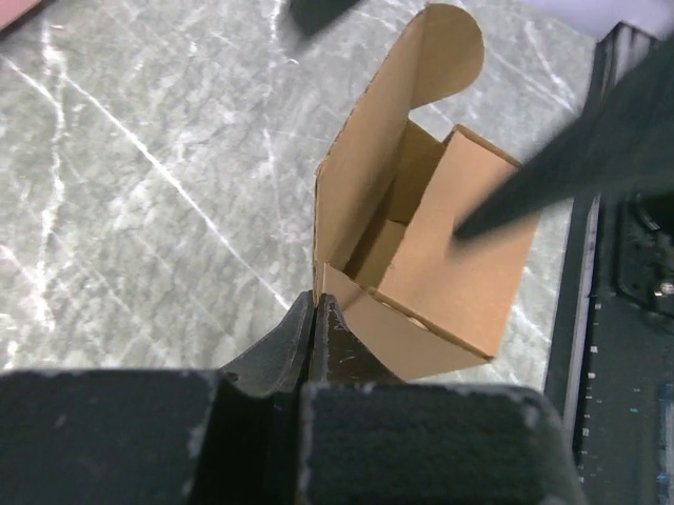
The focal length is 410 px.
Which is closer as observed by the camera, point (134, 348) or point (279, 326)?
point (279, 326)

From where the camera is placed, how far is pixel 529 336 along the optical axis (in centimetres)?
30.1

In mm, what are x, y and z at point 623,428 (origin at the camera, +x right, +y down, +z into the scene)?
(202, 121, 285)

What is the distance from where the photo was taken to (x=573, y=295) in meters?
0.326

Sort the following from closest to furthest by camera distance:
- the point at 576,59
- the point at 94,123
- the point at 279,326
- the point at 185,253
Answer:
the point at 279,326, the point at 185,253, the point at 94,123, the point at 576,59

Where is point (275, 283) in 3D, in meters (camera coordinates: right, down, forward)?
(-0.040, 0.019, 0.274)

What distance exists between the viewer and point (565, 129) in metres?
0.081

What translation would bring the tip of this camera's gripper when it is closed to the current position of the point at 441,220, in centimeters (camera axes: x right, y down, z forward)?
(5.6, -3.4, 4.5)

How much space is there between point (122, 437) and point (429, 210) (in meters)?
0.178

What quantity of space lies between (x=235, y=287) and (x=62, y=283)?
4.00 inches

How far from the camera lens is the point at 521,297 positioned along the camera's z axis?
12.32 inches

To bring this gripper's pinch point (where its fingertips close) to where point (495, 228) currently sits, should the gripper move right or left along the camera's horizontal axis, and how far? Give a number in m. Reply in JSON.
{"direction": "right", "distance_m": 0.044}

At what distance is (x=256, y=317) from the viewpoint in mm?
263

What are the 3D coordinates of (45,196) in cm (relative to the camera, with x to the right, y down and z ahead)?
(-18.8, -3.8, 26.5)

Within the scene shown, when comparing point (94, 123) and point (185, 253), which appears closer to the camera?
point (185, 253)

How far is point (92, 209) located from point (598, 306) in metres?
0.379

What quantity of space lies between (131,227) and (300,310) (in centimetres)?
19.4

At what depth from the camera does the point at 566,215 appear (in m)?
0.359

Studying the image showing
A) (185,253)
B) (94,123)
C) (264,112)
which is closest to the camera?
(185,253)

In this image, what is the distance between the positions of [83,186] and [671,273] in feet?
1.509

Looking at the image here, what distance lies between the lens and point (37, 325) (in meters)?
0.233

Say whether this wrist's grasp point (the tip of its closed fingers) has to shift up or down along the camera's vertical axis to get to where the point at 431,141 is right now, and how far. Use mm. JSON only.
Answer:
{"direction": "up", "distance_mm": 81}

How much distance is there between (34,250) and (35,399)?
0.885 ft

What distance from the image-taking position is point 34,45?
31.0 centimetres

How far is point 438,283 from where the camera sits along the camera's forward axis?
0.594 feet

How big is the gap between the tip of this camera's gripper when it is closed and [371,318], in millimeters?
48

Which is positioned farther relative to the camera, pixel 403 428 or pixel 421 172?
pixel 421 172
